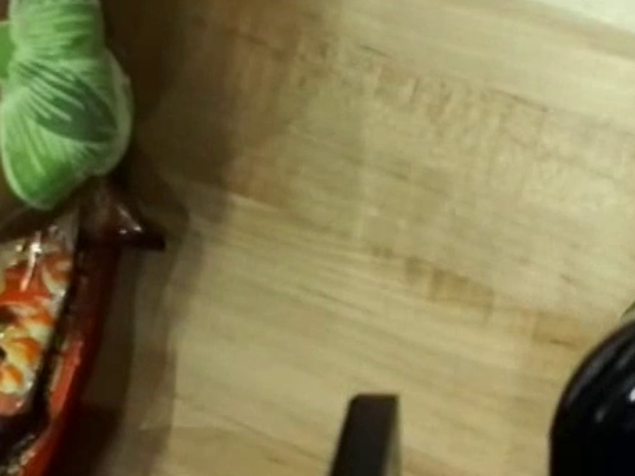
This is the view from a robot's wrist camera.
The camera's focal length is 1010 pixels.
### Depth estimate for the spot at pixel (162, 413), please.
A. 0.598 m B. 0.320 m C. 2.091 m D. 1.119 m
B. 0.320 m

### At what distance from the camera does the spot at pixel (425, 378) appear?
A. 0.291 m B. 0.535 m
A. 0.291 m

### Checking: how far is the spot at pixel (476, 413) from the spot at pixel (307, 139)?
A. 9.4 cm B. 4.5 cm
A. 9.4 cm

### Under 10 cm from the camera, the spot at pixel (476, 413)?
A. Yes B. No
B. No

